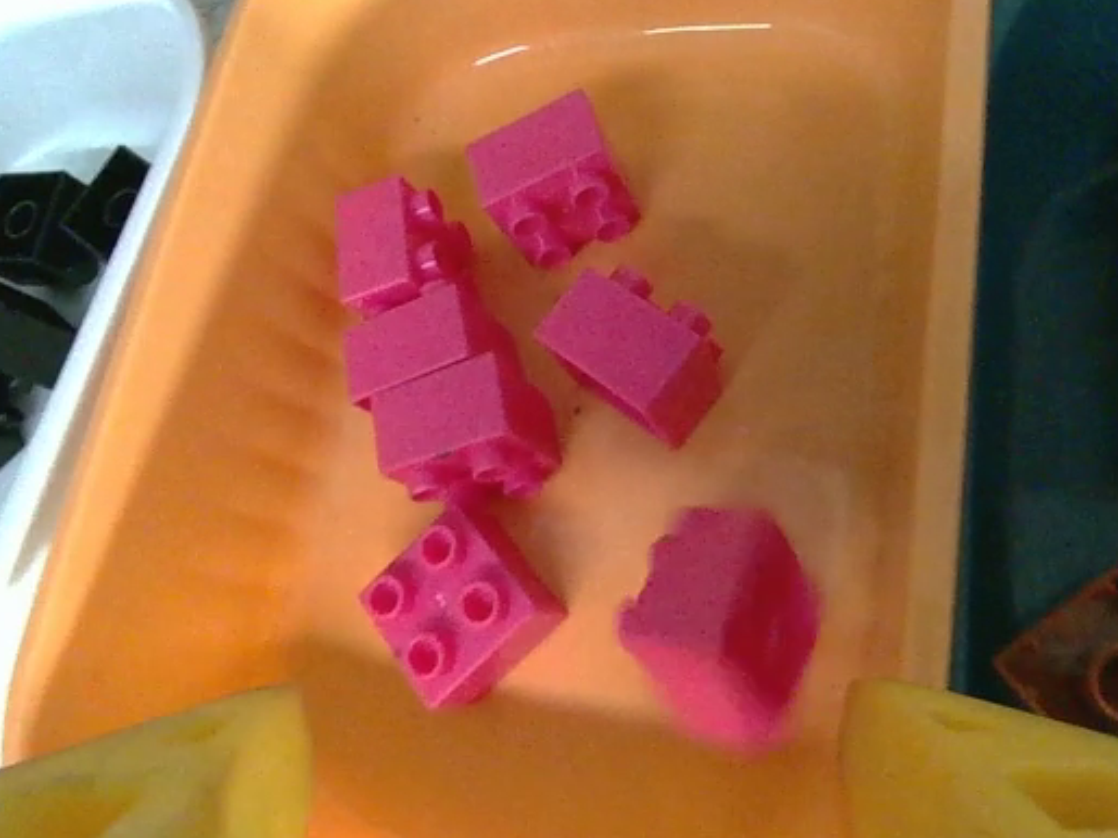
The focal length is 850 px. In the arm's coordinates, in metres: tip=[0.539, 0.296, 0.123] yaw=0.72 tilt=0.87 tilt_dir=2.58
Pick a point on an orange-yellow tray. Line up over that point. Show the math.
Orange-yellow tray: pixel (821, 144)
Going straight down, the gripper lands at: (705, 729)
Error right in the image ≈ 0.037 m
Error up in the image ≈ 0.131 m
Image right, in the arm's axes = (cos(yaw), sin(yaw)) = (cos(0.72), sin(0.72)) = (0.752, 0.659)
Image up, in the arm's axes = (-sin(yaw), cos(yaw)) = (-0.659, 0.752)
Move = error right * image right + error up * image up = 0.037 * (0.752, 0.659) + 0.131 * (-0.659, 0.752) = (-0.059, 0.123) m
Target = tip + move = (0.539, 0.296) + (-0.059, 0.123) = (0.480, 0.419) m
Distance to move = sqrt((-0.059)^2 + 0.123^2) = 0.136 m
Lined up to begin with (within 0.02 m)? 0.136 >= 0.02, so no
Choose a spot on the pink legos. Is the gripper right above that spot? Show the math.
Pink legos: pixel (463, 428)
Going straight down, the gripper lands at: (705, 729)
Error right in the image ≈ -0.043 m
Error up in the image ≈ 0.060 m
Image right, in the arm's axes = (cos(yaw), sin(yaw)) = (cos(0.72), sin(0.72)) = (0.752, 0.659)
Image up, in the arm's axes = (-sin(yaw), cos(yaw)) = (-0.659, 0.752)
Move = error right * image right + error up * image up = -0.043 * (0.752, 0.659) + 0.060 * (-0.659, 0.752) = (-0.072, 0.017) m
Target = tip + move = (0.539, 0.296) + (-0.072, 0.017) = (0.467, 0.313) m
Distance to move = sqrt((-0.072)^2 + 0.017^2) = 0.074 m
Lined up (within 0.02 m)? 0.074 >= 0.02, so no
